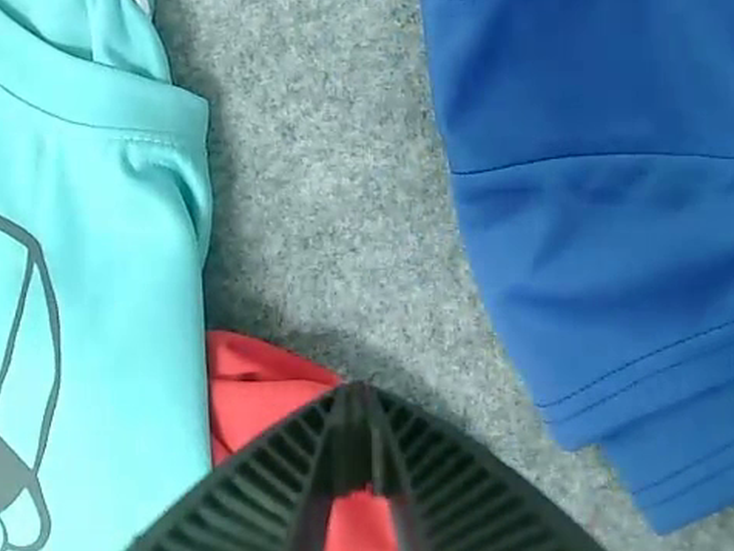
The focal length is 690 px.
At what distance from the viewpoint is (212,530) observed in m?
0.09

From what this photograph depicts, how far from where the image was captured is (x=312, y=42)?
24.3 cm

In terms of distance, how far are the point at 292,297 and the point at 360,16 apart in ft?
0.33

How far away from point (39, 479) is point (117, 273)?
6.7 centimetres

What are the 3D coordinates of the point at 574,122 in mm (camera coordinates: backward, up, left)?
(-221, 49, -67)

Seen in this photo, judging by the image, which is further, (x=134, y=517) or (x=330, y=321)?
(x=330, y=321)

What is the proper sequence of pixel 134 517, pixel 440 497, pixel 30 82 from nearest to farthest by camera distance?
pixel 440 497 < pixel 134 517 < pixel 30 82

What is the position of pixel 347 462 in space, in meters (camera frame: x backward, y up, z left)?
(-0.120, -0.032, 0.003)

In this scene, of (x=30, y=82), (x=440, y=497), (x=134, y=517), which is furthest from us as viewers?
(x=30, y=82)

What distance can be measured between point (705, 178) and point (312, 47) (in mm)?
137

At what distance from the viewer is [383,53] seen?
0.24m

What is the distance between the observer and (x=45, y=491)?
0.720ft

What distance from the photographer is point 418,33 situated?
237mm

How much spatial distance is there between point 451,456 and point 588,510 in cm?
15.2

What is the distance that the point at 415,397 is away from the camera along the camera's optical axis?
243 mm

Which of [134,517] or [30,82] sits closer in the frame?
[134,517]

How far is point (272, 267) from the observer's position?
0.25m

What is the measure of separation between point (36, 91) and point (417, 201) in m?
0.13

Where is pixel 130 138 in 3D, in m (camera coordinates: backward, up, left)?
(-0.224, 0.043, 0.074)

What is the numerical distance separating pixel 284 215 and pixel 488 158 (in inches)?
2.90

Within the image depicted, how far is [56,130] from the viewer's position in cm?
23.1

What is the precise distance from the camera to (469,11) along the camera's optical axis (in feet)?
0.73

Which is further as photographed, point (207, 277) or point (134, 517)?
point (207, 277)
